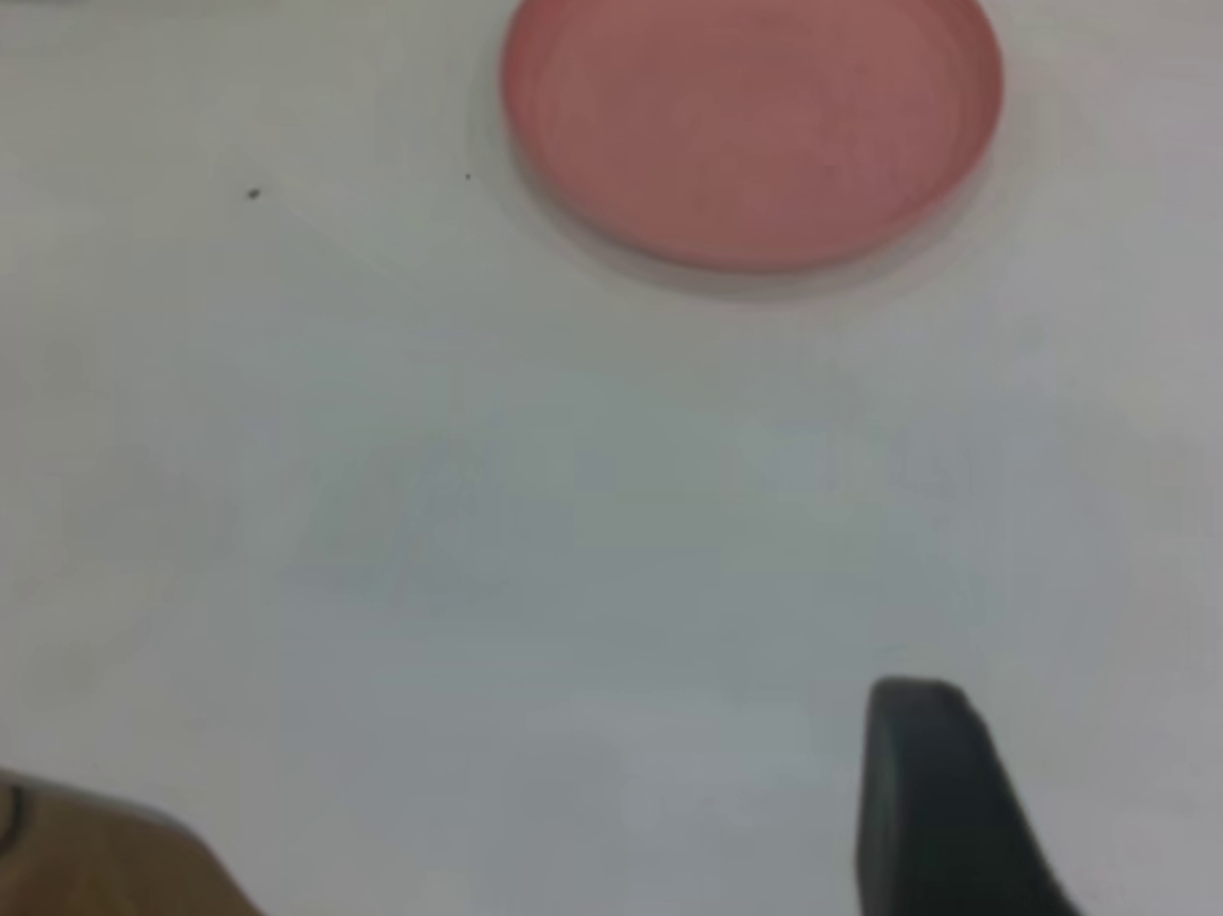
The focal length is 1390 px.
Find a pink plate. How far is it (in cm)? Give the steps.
Pixel: (749, 83)
Edge pixels: (503, 84), (1001, 84)
Size in the image = 1001 − 503 = 498 px
Physical size ≈ 20.0 cm
Distance = focal length × physical size / size in the image = 1390 × 20.0 / 498 = 55.8 cm
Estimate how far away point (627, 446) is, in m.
0.50
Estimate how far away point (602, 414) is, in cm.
50.7
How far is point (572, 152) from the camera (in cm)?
56.6
